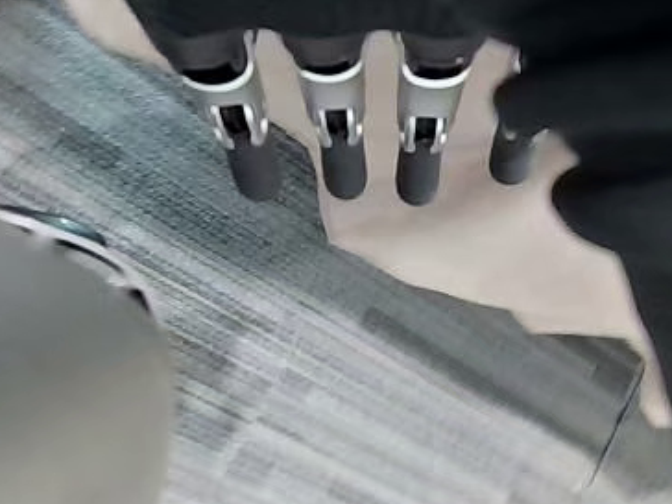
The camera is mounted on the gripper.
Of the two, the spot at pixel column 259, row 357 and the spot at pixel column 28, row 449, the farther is the spot at pixel column 259, row 357.
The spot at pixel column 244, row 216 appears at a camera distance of 569 mm.
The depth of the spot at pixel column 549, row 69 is 62 mm.
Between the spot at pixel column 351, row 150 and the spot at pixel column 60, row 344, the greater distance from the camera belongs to the spot at pixel column 351, row 150.
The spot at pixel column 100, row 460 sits 148 mm from the camera.
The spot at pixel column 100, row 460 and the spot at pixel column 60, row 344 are 31 mm apart.
